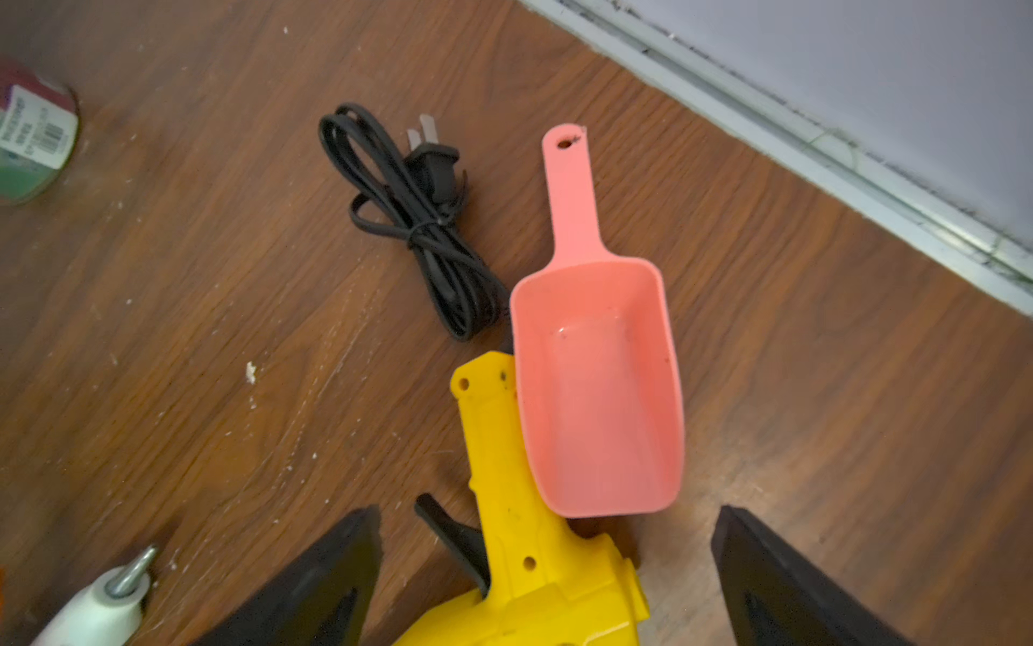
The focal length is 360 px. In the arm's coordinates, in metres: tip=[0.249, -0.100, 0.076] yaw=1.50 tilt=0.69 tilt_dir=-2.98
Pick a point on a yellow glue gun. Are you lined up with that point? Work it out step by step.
Yellow glue gun: pixel (502, 475)
Where the gripper would land if lowered vertically: (566, 501)
Error right in the image ≈ -0.024 m
Error up in the image ≈ 0.006 m
Image right, in the arm's axes = (cos(yaw), sin(yaw)) = (cos(1.50), sin(1.50)) = (0.071, 0.997)
Image up, in the arm's axes = (-sin(yaw), cos(yaw)) = (-0.997, 0.071)
Move = error right × image right + error up × image up = -0.024 × (0.071, 0.997) + 0.006 × (-0.997, 0.071) = (-0.008, -0.024) m
Goal = tip + move = (0.249, -0.100) + (-0.008, -0.024) = (0.241, -0.124) m
Length of the move = √((-0.008)² + (-0.024)²) = 0.025 m
Lined up (within 0.02 m)? 0.025 ≥ 0.02, so no
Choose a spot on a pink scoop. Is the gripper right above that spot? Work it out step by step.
Pink scoop: pixel (598, 392)
Where the gripper would land if lowered vertically: (566, 501)
Error right in the image ≈ 0.011 m
Error up in the image ≈ 0.036 m
Image right, in the arm's axes = (cos(yaw), sin(yaw)) = (cos(1.50), sin(1.50)) = (0.071, 0.997)
Image up, in the arm's axes = (-sin(yaw), cos(yaw)) = (-0.997, 0.071)
Move = error right × image right + error up × image up = 0.011 × (0.071, 0.997) + 0.036 × (-0.997, 0.071) = (-0.035, 0.014) m
Goal = tip + move = (0.249, -0.100) + (-0.035, 0.014) = (0.214, -0.086) m
Length of the move = √((-0.035)² + 0.014²) = 0.038 m
Lined up (within 0.02 m)? 0.038 ≥ 0.02, so no
